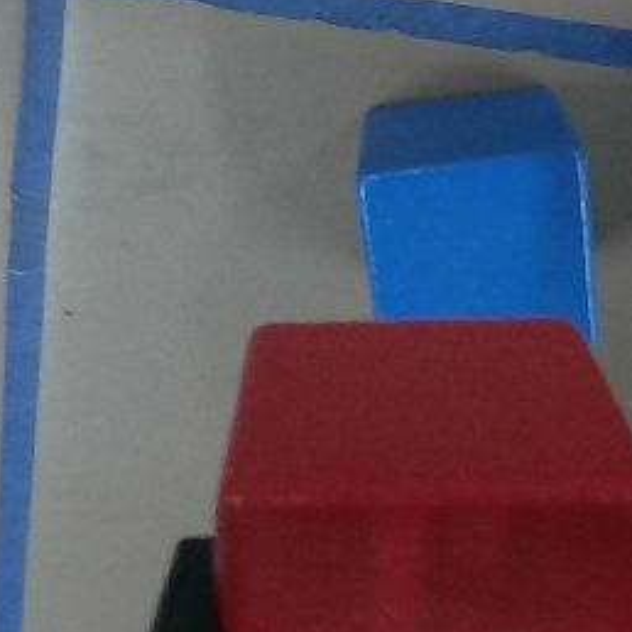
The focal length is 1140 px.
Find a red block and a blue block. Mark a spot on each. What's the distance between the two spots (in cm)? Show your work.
Red block: pixel (442, 510), depth: about 12.9 cm
Blue block: pixel (474, 199), depth: about 24.3 cm
Gap across the image: about 3.8 cm
Depth gap = 24.3 - 12.9 = 11.4 cm
Total distance = sqrt(gap across the image^2 + depth gap^2) = sqrt(3.8^2 + 11.4^2) = 12.0 cm
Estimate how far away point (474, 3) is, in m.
0.278
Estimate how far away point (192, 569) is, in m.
0.144
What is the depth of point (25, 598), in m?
0.347
